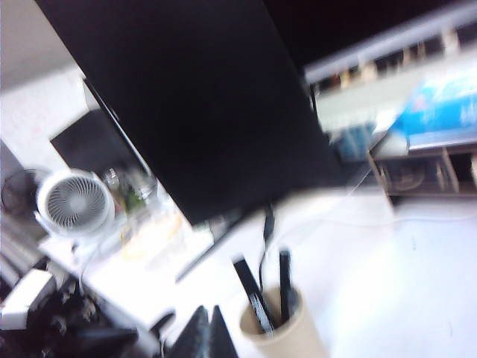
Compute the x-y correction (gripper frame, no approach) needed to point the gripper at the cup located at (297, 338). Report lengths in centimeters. Right 5.9 cm and down 22.5 cm
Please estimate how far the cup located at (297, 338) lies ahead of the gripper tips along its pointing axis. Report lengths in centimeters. 14.0 cm
